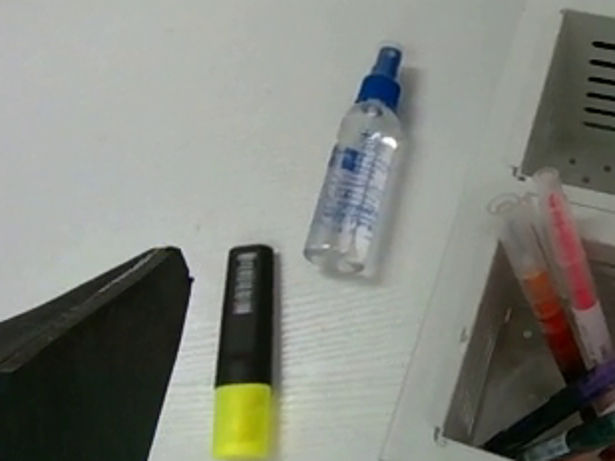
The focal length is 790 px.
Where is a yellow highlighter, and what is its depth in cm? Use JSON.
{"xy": [245, 354], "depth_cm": 37.2}
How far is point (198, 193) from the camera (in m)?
0.434
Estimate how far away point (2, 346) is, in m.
0.095
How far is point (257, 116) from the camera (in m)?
0.453
